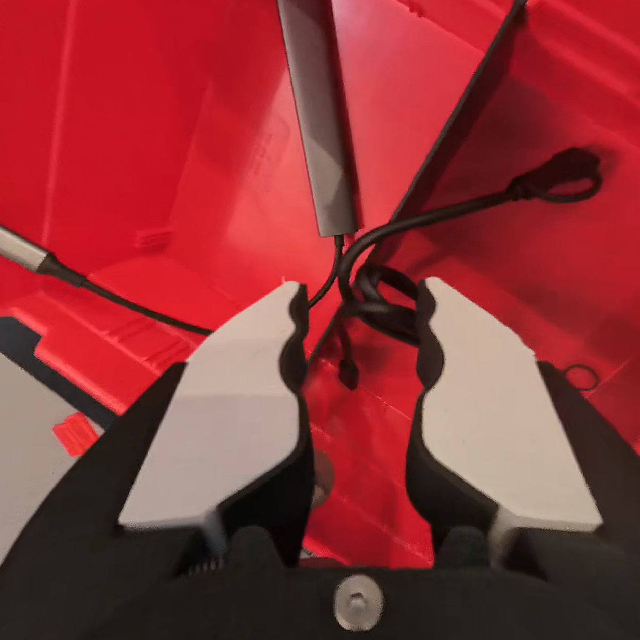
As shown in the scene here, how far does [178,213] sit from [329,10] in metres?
0.143

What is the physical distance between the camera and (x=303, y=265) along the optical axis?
0.807 feet

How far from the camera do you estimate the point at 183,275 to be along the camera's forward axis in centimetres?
27.4

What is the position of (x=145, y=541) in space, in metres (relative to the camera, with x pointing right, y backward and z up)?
(-0.025, -0.062, -0.032)

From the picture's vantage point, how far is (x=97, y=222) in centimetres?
22.7

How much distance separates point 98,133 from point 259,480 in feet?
0.634

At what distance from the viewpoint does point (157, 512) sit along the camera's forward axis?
0.066 meters

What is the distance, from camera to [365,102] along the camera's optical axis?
19.7 centimetres

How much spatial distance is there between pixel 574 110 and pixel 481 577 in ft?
0.612

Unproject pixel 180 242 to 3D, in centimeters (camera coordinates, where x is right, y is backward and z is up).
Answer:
(-8.8, -27.4, 5.0)

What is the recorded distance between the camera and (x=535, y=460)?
0.219ft

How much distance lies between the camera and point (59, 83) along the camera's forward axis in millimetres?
171

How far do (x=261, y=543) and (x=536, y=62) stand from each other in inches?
6.91

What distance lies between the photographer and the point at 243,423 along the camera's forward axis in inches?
3.12

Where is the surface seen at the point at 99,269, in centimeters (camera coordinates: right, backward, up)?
(-12.3, -24.6, 2.9)

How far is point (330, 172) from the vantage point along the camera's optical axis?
8.12 inches
